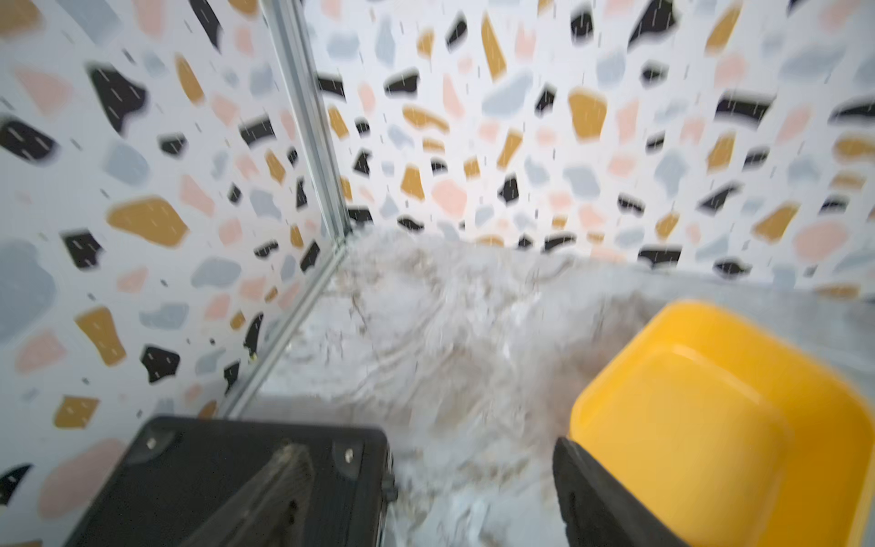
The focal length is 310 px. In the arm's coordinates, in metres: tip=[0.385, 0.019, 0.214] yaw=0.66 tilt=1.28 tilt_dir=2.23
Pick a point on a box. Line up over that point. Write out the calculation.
Box: at (710, 416)
Spot straight below the gripper: below the picture
Offset right in the picture ≈ 0.278 m
Offset up in the picture ≈ 0.102 m
Picture right, in the arm's axes = (cos(yaw), sin(yaw)) = (cos(0.66), sin(0.66)) = (0.790, 0.613)
Picture up, in the arm's axes = (-sin(yaw), cos(yaw)) = (-0.613, 0.790)
Move = offset right · picture right + offset up · picture up = 0.278 · (0.790, 0.613) + 0.102 · (-0.613, 0.790) = (0.157, 0.251) m
Goal = tip + move = (0.385, 0.019) + (0.157, 0.251) = (0.542, 0.270) m
Length of the move = √(0.157² + 0.251²) = 0.296 m
Already lined up (within 0.02 m)? 0.296 ≥ 0.02, so no
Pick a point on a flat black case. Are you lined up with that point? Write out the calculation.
Flat black case: at (237, 473)
Spot straight below the gripper: below the picture
Offset right in the picture ≈ -0.143 m
Offset up in the picture ≈ 0.039 m
Picture right, in the arm's axes = (cos(yaw), sin(yaw)) = (cos(0.66), sin(0.66)) = (0.790, 0.613)
Picture up, in the arm's axes = (-sin(yaw), cos(yaw)) = (-0.613, 0.790)
Move = offset right · picture right + offset up · picture up = -0.143 · (0.790, 0.613) + 0.039 · (-0.613, 0.790) = (-0.137, -0.057) m
Goal = tip + move = (0.385, 0.019) + (-0.137, -0.057) = (0.248, -0.038) m
Length of the move = √((-0.137)² + (-0.057)²) = 0.148 m
Lined up (within 0.02 m)? 0.148 ≥ 0.02, so no
